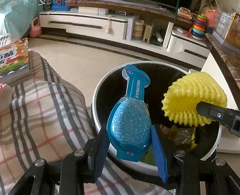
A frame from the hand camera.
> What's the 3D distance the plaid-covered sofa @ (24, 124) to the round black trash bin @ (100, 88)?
0.125 metres
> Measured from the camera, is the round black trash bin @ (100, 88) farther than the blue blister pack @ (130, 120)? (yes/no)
yes
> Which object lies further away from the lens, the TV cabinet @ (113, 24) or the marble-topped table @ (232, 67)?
the TV cabinet
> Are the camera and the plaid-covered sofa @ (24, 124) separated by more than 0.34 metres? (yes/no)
no
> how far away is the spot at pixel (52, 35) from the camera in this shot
1.435 metres
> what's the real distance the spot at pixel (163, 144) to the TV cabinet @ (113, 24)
1.285 metres
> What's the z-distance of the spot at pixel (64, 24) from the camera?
1.297 metres
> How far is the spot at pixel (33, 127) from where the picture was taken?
0.156 metres
